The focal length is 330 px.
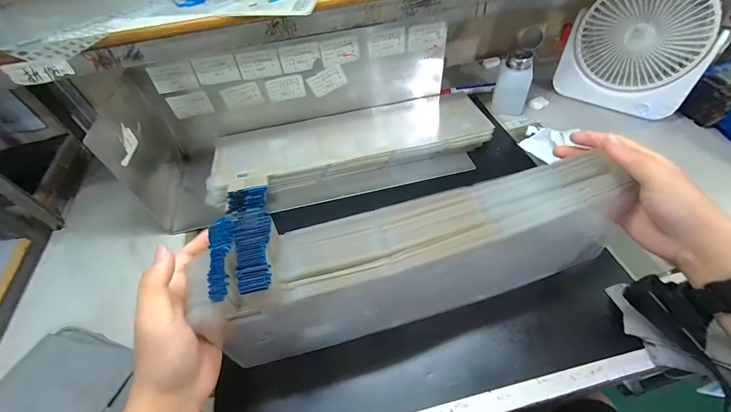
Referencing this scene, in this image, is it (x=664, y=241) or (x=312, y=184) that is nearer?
(x=664, y=241)

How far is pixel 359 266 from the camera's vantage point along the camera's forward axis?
0.284 meters

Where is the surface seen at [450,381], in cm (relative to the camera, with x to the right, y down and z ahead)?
(8.5, 17.6, 33.4)

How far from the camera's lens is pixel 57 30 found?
0.348 meters

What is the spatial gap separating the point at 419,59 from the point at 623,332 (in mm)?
463

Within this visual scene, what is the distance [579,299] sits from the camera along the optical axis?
38.3 centimetres

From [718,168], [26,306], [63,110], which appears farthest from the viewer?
[63,110]

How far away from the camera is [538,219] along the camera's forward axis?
0.313 metres

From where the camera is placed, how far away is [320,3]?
35.3 centimetres

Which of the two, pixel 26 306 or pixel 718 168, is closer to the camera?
pixel 26 306

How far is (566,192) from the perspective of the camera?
0.320 metres

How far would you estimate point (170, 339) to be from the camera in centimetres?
24.9

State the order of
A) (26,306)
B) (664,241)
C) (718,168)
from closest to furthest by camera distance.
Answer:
(664,241) < (26,306) < (718,168)

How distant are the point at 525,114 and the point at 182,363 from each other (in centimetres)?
63.3

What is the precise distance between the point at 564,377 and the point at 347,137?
1.504 feet

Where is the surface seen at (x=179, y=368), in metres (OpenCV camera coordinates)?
(-0.141, 0.123, 0.252)

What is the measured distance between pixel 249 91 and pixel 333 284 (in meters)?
0.396

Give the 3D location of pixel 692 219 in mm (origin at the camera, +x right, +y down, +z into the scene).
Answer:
(282, 12, 287)

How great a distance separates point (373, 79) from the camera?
1.839 feet

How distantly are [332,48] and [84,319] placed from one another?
493 millimetres

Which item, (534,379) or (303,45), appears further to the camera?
(303,45)

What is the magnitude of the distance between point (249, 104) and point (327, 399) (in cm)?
45.4

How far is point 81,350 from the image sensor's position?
1.245 feet
